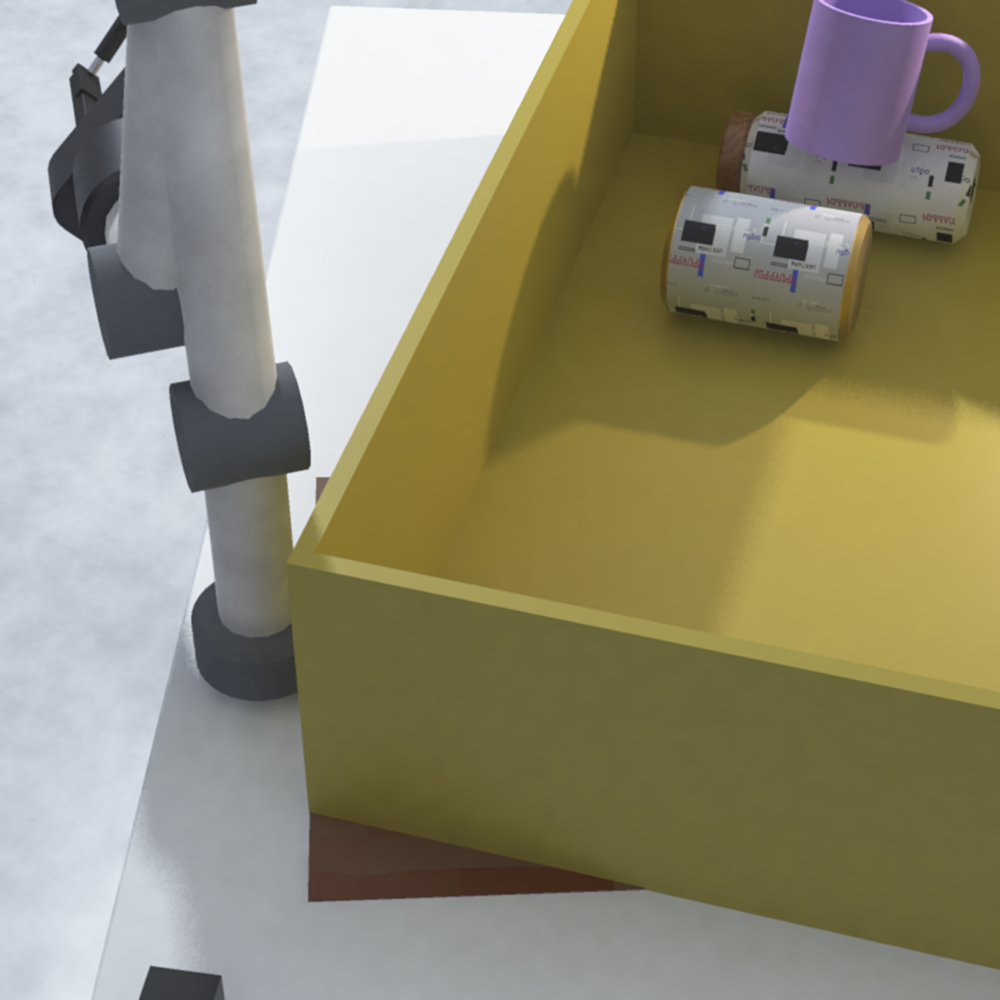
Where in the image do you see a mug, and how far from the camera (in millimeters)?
(869, 80), 1508 millimeters

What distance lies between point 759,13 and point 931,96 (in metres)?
0.116

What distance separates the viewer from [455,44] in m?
1.778

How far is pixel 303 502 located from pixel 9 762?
0.777 metres

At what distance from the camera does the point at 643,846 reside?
1231 millimetres

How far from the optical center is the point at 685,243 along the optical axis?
4.951ft

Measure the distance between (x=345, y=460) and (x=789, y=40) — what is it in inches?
21.08

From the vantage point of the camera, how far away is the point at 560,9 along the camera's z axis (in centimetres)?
294.5

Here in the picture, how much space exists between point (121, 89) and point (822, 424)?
43.2 cm

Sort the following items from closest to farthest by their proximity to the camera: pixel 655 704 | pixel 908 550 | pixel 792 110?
1. pixel 655 704
2. pixel 908 550
3. pixel 792 110

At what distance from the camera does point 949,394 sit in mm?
1506

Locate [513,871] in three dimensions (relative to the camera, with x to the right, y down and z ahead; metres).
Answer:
(0.006, 0.176, 1.258)

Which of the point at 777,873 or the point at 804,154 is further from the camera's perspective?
the point at 804,154

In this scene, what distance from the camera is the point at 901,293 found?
61.95 inches

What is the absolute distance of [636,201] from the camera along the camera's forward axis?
1.643m

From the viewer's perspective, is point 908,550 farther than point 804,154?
No

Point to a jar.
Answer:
(879,193)

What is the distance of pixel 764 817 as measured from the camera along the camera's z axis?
1.192m

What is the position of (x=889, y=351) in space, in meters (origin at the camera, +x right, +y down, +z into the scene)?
(0.225, -0.086, 1.534)
